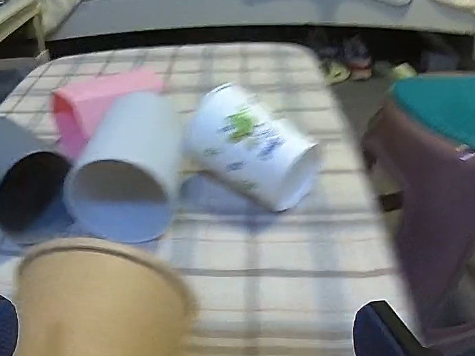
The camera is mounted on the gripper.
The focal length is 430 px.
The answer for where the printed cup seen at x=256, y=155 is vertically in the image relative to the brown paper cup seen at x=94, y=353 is up.
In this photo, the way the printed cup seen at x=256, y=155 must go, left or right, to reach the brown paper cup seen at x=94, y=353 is left.
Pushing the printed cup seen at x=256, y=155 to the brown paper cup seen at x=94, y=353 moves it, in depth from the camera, closer
